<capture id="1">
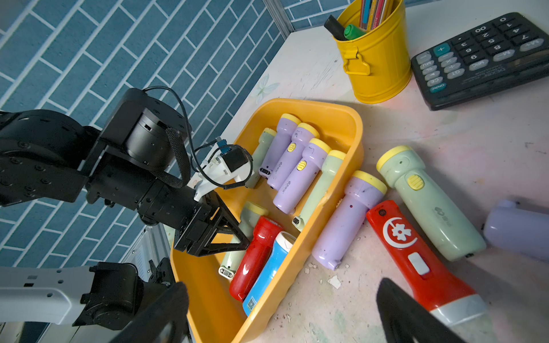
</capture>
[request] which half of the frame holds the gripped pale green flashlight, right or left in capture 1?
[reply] Right
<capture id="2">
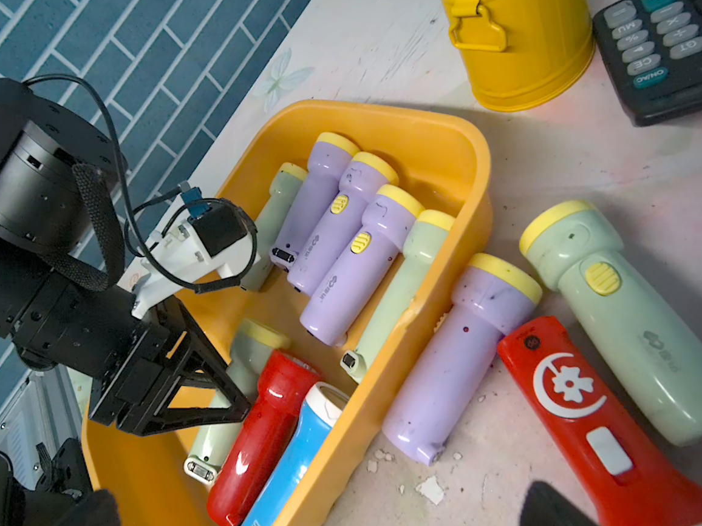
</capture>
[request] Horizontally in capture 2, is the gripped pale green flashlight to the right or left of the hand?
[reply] Right
